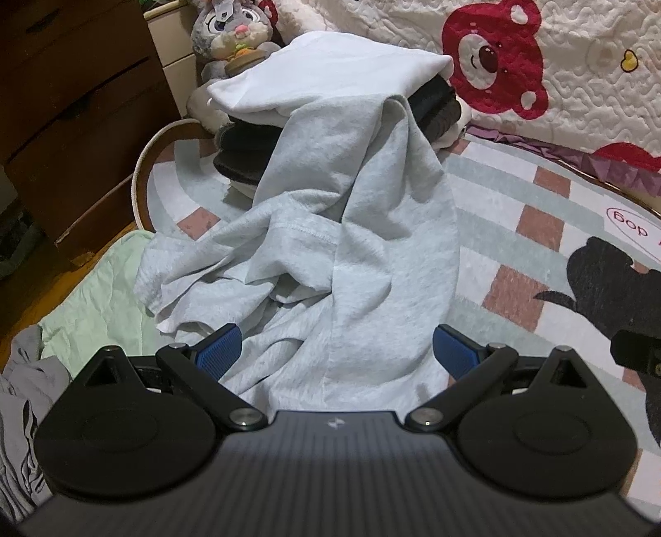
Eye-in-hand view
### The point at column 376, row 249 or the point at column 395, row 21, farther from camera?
point at column 395, row 21

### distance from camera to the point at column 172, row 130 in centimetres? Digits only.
45.4

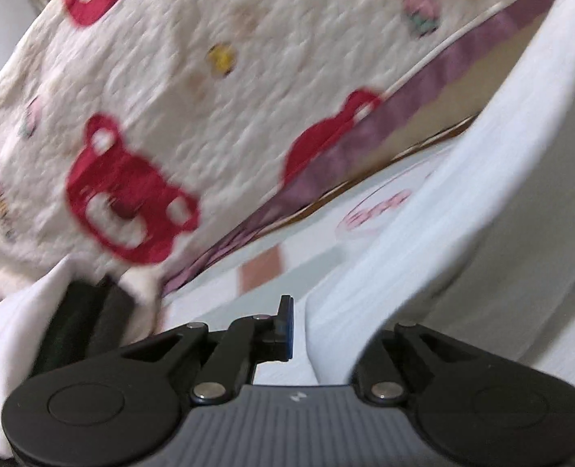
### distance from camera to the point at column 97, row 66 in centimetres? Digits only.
32.2

